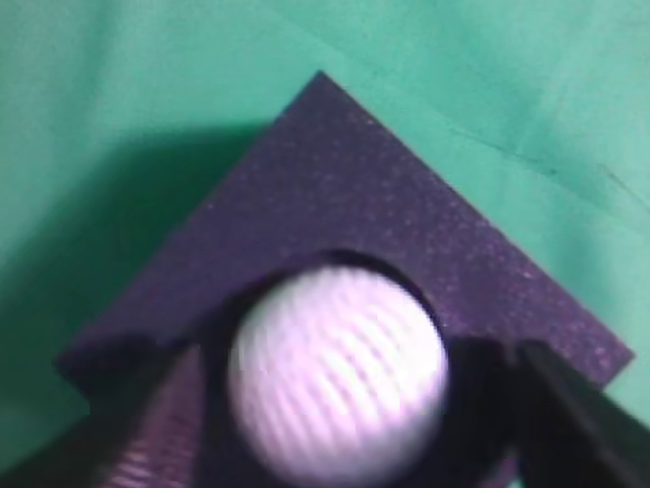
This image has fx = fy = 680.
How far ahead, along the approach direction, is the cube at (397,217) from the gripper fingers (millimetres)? ~16 millimeters
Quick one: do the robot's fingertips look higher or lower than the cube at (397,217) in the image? lower
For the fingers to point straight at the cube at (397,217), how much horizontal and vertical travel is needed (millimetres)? right 9 millimeters, up 15 millimeters
